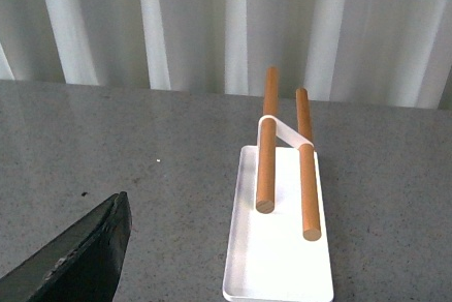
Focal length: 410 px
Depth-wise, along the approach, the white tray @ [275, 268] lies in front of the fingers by 0.21m.
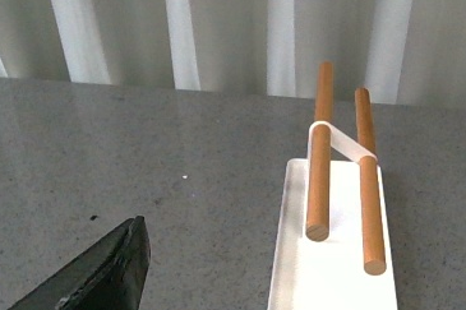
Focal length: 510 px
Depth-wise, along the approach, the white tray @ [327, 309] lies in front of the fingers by 0.21m.
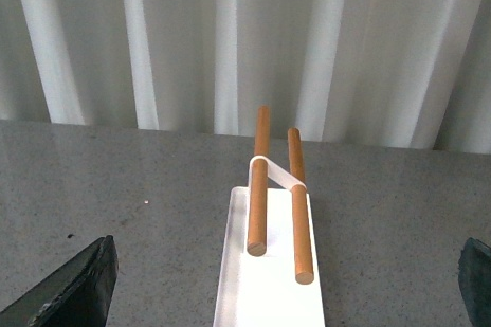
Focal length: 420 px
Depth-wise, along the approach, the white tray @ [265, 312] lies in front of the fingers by 0.21m.
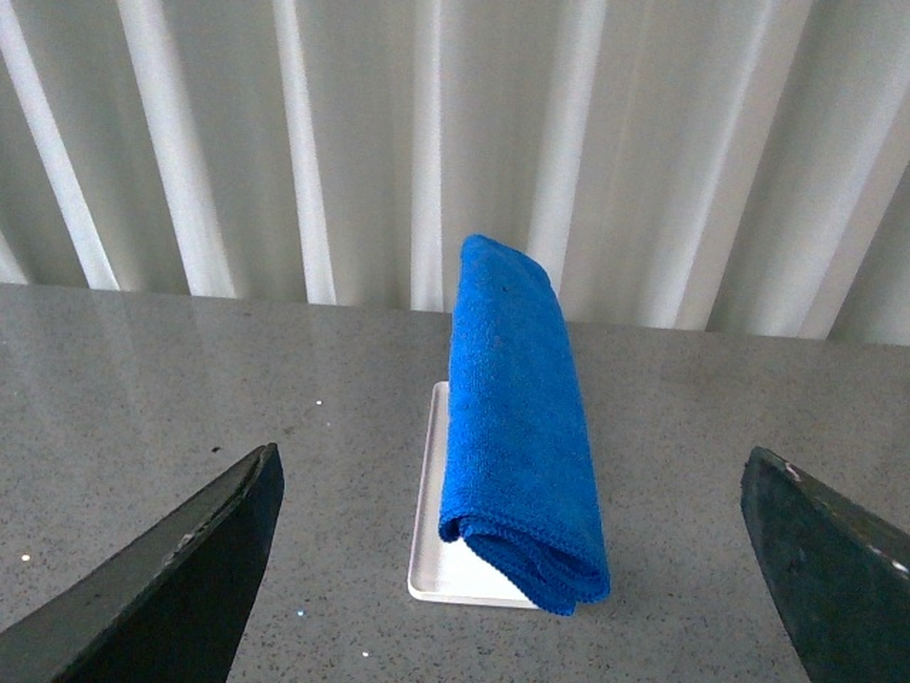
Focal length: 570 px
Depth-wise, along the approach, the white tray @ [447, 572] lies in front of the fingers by 0.19m.
